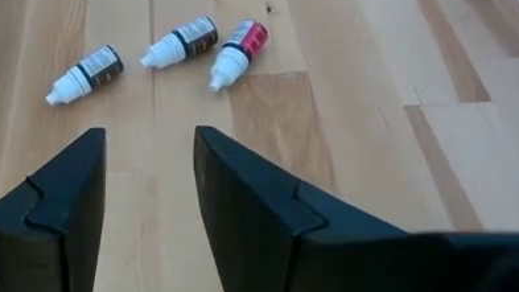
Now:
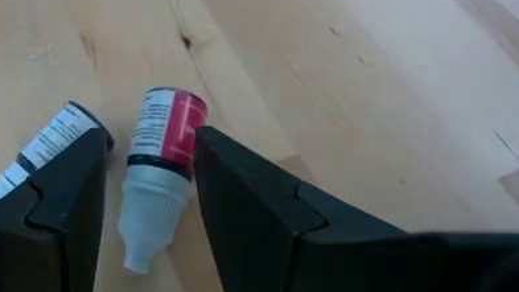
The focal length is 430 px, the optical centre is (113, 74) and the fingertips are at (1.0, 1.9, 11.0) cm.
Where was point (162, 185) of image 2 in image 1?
[238, 57]
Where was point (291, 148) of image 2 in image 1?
[304, 66]
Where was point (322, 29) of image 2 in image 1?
[346, 22]
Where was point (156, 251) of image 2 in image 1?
[225, 85]
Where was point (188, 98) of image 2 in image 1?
[259, 26]
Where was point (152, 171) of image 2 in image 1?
[234, 50]
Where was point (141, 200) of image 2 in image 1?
[226, 59]
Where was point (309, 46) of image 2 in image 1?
[334, 28]
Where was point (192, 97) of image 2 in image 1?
[262, 27]
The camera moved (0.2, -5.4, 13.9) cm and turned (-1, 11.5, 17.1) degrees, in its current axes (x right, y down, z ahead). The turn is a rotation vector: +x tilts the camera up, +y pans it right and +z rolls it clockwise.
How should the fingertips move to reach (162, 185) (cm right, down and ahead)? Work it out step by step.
Match in image 1: (238, 57)
Lens distortion: small
With the camera's turn undone = (238, 57) rotated by (1, -11.5, -17.1) degrees = (139, 28)
Disparity in y = 28 - 185 = -157 px
Pixels from centre = 28 - 74 = -46 px
Depth = (focal length × move down - pixels from centre × move ahead) / disparity = (430 × (-5.4) - (-46) × 13.9) / (-157) = (-2322 - (-639.4)) / (-157) = -1682.6 / (-157) = 10.7 cm
Right of the camera = (x - centre x) × depth / focal length = (162 - 113) × 10.7 / 430 = 1.2 cm
Down from the camera = (y - centre y) × depth / focal length = (185 - 74) × 10.7 / 430 = 2.8 cm
From the fingertips = (right, down, depth) - fingertips = (1.2, 2.8, 10.7) - (1.0, 1.9, 11.0) = (0.2, 0.9, -0.3) cm
Would the fingertips close on that exact spot? yes
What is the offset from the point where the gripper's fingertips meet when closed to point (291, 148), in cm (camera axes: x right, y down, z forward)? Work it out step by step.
Match in image 1: (304, 66)
Lens distortion: small
With the camera's turn undone = (304, 66) rotated by (1, -11.5, -17.1) degrees = (198, 19)
Disparity in y = 19 - 148 = -129 px
Pixels from centre = 19 - 74 = -55 px
Depth = (focal length × move down - pixels from centre × move ahead) / disparity = (430 × (-5.4) - (-55) × 13.9) / (-129) = (-2322 - (-764.5)) / (-129) = -1557.5 / (-129) = 12.1 cm
Right of the camera = (x - centre x) × depth / focal length = (291 - 113) × 12.1 / 430 = 5.0 cm
Down from the camera = (y - centre y) × depth / focal length = (148 - 74) × 12.1 / 430 = 2.1 cm
From the fingertips = (right, down, depth) - fingertips = (5.0, 2.1, 12.1) - (1.0, 1.9, 11.0) = (4.0, 0.2, 1.1) cm
Would the fingertips close on that exact spot? maybe
